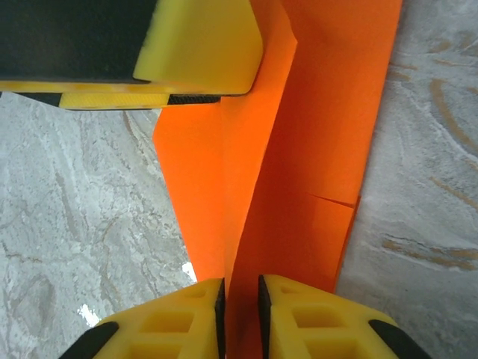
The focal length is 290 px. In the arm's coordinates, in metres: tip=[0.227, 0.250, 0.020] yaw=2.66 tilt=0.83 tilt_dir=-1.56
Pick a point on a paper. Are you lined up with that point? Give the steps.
Paper: at (320, 149)
Going straight down, the gripper lands at: (243, 290)
Gap right in the picture ≈ 0.027 m
Gap up in the picture ≈ 0.045 m
Picture right, in the arm's axes = (cos(yaw), sin(yaw)) = (cos(2.66), sin(2.66)) = (-0.886, 0.463)
Picture up, in the arm's axes = (-sin(yaw), cos(yaw)) = (-0.463, -0.886)
Move = gap right * picture right + gap up * picture up = 0.027 * (-0.886, 0.463) + 0.045 * (-0.463, -0.886) = (-0.045, -0.027) m
Goal = tip + move = (0.227, 0.250) + (-0.045, -0.027) = (0.182, 0.223) m
Length of the move = sqrt((-0.045)^2 + (-0.027)^2) = 0.052 m
Lined up (within 0.02 m)? 0.052 >= 0.02, so no
